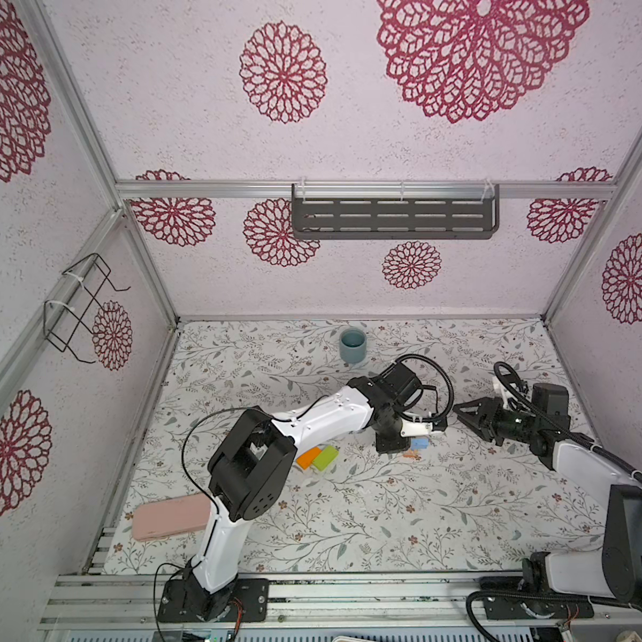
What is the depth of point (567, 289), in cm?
117.5
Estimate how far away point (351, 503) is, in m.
0.876
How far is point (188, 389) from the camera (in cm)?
106.8
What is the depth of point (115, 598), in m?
0.773
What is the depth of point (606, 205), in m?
0.970
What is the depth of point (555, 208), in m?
1.010
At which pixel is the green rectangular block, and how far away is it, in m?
(327, 455), 0.953 m
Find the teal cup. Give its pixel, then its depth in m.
(353, 346), 1.092 m
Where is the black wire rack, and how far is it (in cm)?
(65, 318), 76.3 cm
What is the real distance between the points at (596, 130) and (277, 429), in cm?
93.5
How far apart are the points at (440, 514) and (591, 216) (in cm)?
83.9
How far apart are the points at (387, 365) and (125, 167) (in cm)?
80.4
